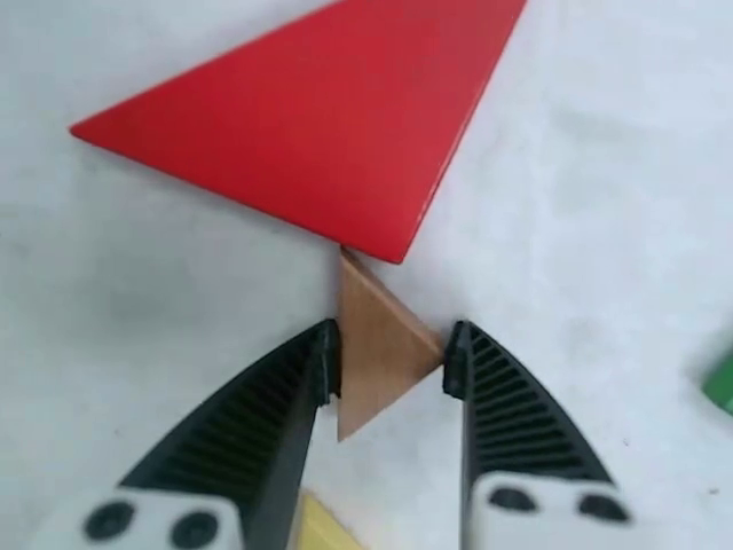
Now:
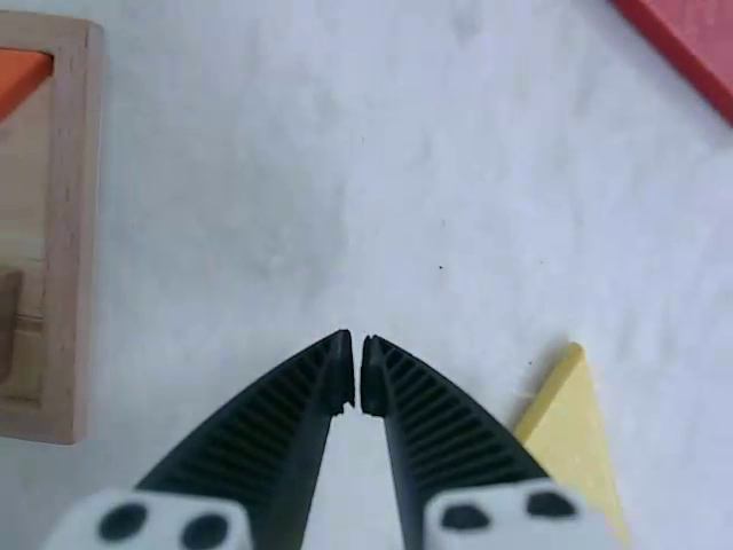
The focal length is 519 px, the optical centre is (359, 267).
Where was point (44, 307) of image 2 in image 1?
out of view
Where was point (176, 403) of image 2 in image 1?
out of view
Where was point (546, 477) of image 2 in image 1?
on the gripper
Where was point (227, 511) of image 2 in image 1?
on the gripper
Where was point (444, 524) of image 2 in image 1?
on the gripper
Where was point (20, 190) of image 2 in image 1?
out of view
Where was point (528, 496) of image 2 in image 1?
on the gripper
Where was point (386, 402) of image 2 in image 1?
on the gripper
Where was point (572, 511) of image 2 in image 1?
on the gripper
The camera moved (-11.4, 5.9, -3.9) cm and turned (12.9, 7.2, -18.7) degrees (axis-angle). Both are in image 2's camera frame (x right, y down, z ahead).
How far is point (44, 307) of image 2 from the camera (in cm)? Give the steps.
Match in image 1: out of view, so can't triangulate
Depth ≈ 16.0 cm
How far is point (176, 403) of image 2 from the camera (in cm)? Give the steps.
Match in image 1: out of view, so can't triangulate
Depth ≈ 16.8 cm
